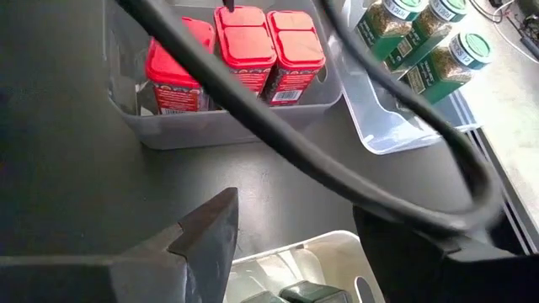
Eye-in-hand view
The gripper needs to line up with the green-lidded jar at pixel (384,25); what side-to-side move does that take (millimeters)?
Right: 114 millimeters.
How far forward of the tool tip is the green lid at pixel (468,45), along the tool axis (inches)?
8.3 inches.
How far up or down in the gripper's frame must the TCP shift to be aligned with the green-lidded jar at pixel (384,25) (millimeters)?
Up: 83 millimeters.
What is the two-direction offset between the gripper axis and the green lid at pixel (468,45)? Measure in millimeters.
Right: 195 millimeters, up: 62 millimeters.
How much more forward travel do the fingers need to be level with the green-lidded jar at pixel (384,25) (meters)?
0.239 meters.
